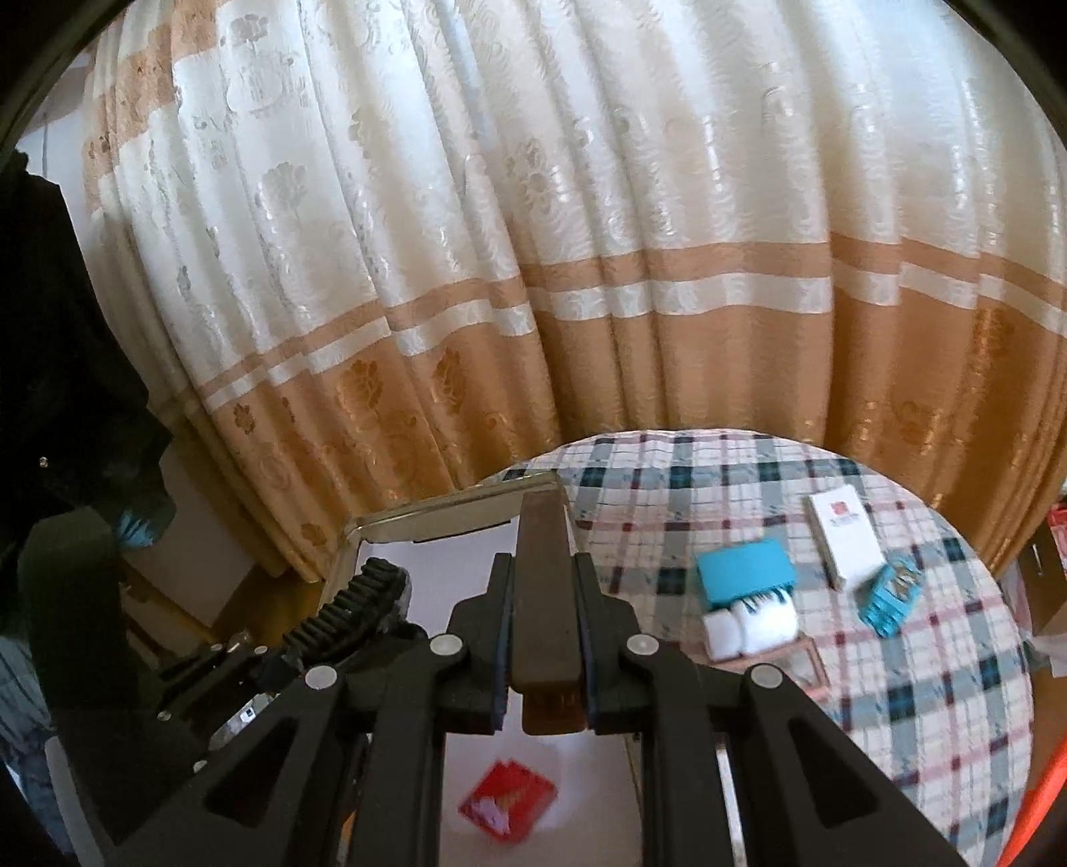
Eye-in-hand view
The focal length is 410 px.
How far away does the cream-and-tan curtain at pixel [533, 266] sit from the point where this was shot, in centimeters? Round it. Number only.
41

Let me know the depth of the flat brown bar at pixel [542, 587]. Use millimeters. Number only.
99

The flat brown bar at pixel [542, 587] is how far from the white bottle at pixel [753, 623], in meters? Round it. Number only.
0.17

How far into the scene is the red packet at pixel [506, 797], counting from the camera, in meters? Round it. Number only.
0.15

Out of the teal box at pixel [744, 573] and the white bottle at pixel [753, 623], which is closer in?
white bottle

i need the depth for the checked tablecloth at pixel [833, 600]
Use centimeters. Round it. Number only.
22

